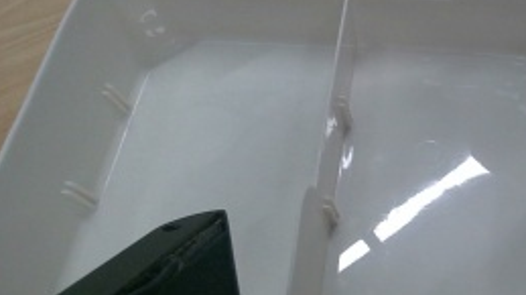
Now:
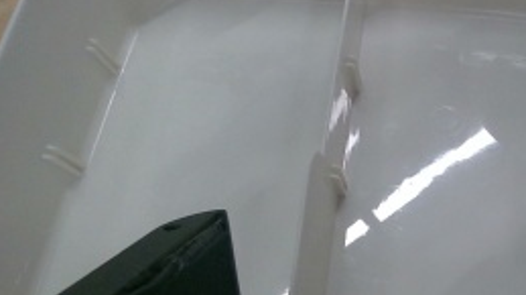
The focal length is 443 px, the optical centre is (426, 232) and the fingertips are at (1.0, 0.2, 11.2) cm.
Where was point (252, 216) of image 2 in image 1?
[251, 244]
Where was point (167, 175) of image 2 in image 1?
[173, 207]
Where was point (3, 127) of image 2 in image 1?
[28, 166]
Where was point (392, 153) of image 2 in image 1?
[381, 184]
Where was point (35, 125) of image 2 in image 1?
[56, 163]
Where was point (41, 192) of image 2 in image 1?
[59, 224]
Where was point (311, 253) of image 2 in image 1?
[304, 273]
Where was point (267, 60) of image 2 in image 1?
[265, 98]
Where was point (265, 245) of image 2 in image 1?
[263, 272]
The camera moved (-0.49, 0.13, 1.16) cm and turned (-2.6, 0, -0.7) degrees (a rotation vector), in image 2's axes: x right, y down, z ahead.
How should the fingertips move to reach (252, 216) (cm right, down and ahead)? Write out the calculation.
Same point in image 1: (251, 244)
Lens distortion: small
Without the rotation = (251, 244) rotated by (2.6, 0, 0.7) degrees = (251, 222)
Disparity in y = 222 - 216 = 6 px, too small to triangulate
Depth ≈ 13.6 cm
Right of the camera = (x - centre x) × depth / focal length = (252 - 426) × 13.6 / 443 = -5.3 cm
Down from the camera = (y - centre y) × depth / focal length = (216 - 232) × 13.6 / 443 = -0.5 cm
Offset = (right, down, depth) - fingertips = (-5.3, -0.5, 13.6) - (1.0, 0.2, 11.2) = (-6.3, -0.7, 2.4) cm
Would closing now pinch that exact spot? no
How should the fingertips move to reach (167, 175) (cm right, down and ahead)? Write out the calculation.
Same point in image 1: (173, 207)
Lens distortion: small
Without the rotation = (173, 207) rotated by (2.6, 0, 0.7) degrees = (172, 184)
Disparity in y = 184 - 175 = 9 px, too small to triangulate
Depth ≈ 14.0 cm
Right of the camera = (x - centre x) × depth / focal length = (167 - 426) × 14.0 / 443 = -8.2 cm
Down from the camera = (y - centre y) × depth / focal length = (175 - 232) × 14.0 / 443 = -1.8 cm
Offset = (right, down, depth) - fingertips = (-8.2, -1.8, 14.0) - (1.0, 0.2, 11.2) = (-9.2, -2.0, 2.8) cm
Would closing now pinch that exact spot? no
